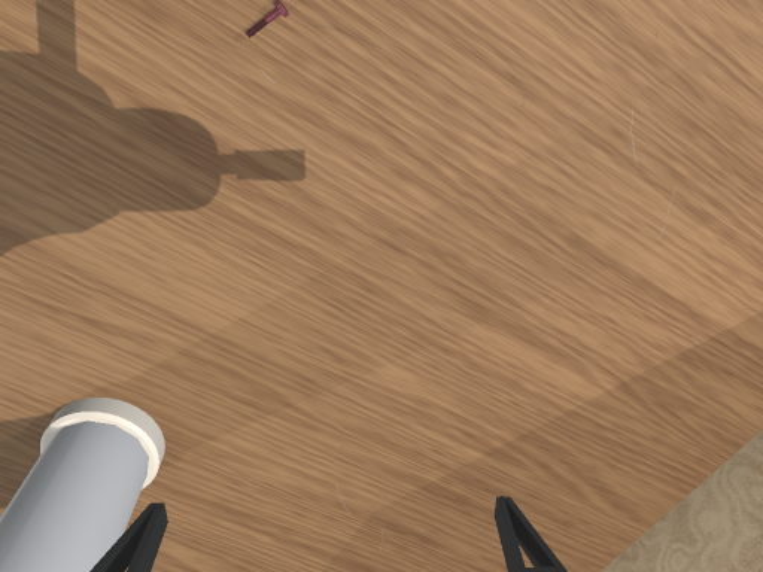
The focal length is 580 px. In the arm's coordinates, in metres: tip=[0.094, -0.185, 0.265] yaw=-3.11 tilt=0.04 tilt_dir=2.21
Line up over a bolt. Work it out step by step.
Bolt: at (268, 18)
Going straight down, the gripper lands at: (341, 185)
Gap right in the picture ~ -0.038 m
Gap up in the picture ~ 0.101 m
Picture right, in the arm's axes = (cos(yaw), sin(yaw)) = (cos(-3.11), sin(-3.11)) = (-1.000, -0.032)
Picture up, in the arm's axes = (-sin(yaw), cos(yaw)) = (0.032, -1.000)
Move = gap right * picture right + gap up * picture up = -0.038 * (-1.000, -0.032) + 0.101 * (0.032, -1.000) = (0.041, -0.100) m
Goal = tip + move = (0.094, -0.185) + (0.041, -0.100) = (0.135, -0.285) m
Distance to move = sqrt(0.041**2 + (-0.100)**2) = 0.108 m
Lined up before the move (within 0.02 m)? 0.108 >= 0.02, so no
